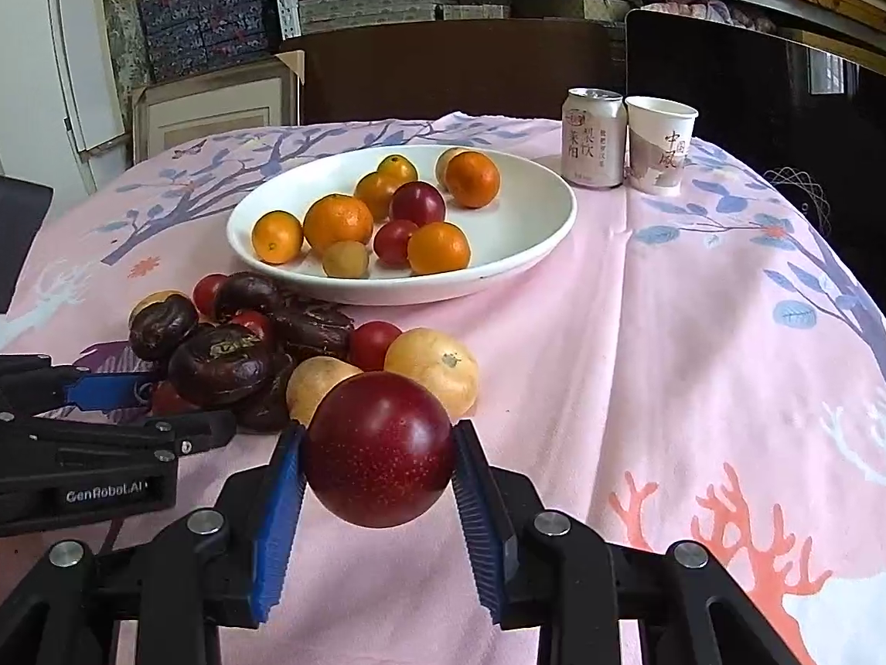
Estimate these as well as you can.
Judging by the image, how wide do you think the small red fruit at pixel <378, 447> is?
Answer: 36 millimetres
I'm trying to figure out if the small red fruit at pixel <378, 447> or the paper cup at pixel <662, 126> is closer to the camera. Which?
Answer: The small red fruit
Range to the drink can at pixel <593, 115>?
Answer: 374 millimetres
